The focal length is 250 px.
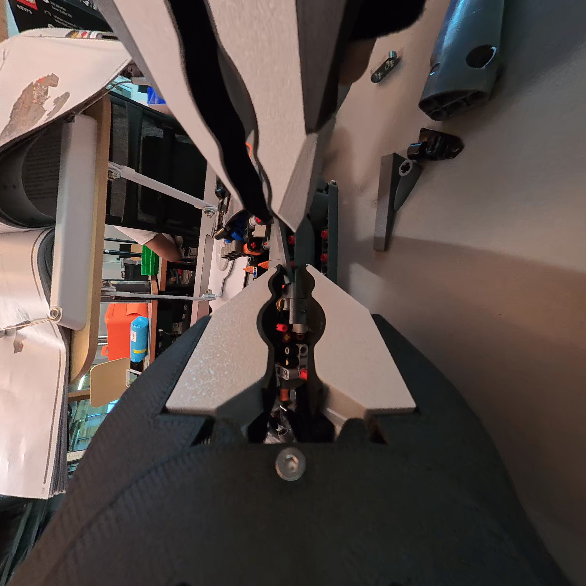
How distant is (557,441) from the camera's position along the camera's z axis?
79 millimetres

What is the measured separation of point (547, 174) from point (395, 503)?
0.110 m

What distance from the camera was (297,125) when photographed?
0.072 metres

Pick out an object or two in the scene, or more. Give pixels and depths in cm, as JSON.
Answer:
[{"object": "open instruction booklet", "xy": [28, 348], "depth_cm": 24.6}, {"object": "grey wedge", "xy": [385, 203], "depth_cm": 13.1}, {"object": "dark blue curved panel", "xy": [462, 60], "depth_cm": 9.5}]

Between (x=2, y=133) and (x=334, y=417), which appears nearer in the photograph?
(x=334, y=417)

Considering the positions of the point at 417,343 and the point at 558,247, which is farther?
the point at 417,343

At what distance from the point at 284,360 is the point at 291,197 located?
114 millimetres

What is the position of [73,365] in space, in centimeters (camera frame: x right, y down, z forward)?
(-21.7, 7.1, 24.3)

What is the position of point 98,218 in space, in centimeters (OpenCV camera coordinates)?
(-20.0, -7.7, 25.2)

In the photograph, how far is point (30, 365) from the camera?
0.800ft

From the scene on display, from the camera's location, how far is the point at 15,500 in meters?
4.182

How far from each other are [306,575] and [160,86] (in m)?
0.138

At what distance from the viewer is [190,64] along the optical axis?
7.8 cm

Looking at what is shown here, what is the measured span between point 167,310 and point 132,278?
188.6 cm

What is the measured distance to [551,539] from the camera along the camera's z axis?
7.9 centimetres

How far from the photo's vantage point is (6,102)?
0.280m

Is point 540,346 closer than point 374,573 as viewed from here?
No

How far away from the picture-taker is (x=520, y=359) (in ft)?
0.287
